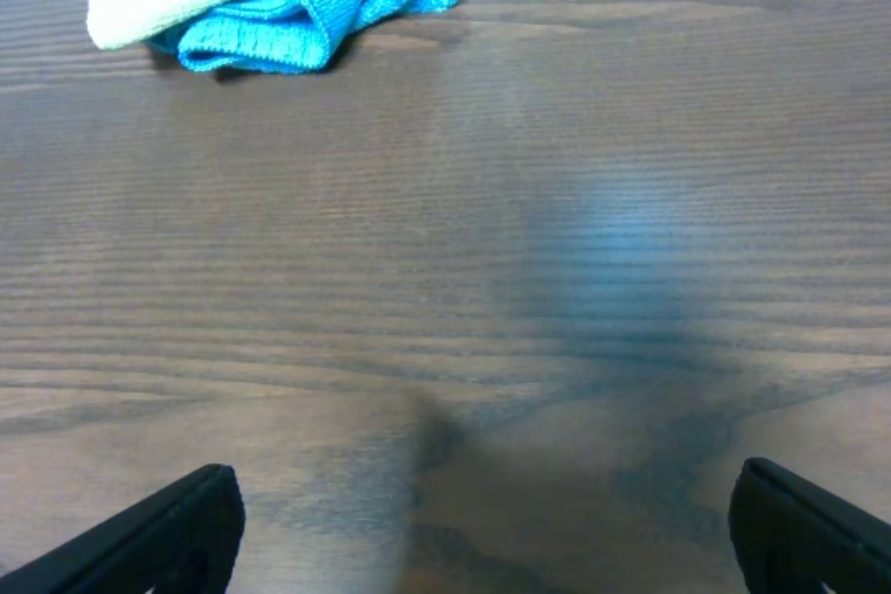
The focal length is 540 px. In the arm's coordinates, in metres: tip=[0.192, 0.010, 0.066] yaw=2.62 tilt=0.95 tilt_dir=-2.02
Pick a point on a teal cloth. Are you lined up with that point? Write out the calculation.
Teal cloth: at (276, 35)
Spot straight below the gripper: (498, 529)
Error right in the image ≈ -0.103 m
Error up in the image ≈ 0.215 m
Image right, in the arm's axes = (cos(yaw), sin(yaw)) = (cos(2.62), sin(2.62)) = (-0.867, 0.498)
Image up, in the arm's axes = (-sin(yaw), cos(yaw)) = (-0.498, -0.867)
Move = error right × image right + error up × image up = -0.103 × (-0.867, 0.498) + 0.215 × (-0.498, -0.867) = (-0.018, -0.238) m
New position = tip + move = (0.192, 0.010) + (-0.018, -0.238) = (0.174, -0.228) m
Length of the move = √((-0.018)² + (-0.238)²) = 0.239 m
Lined up (within 0.02 m)? 0.239 ≥ 0.02, so no
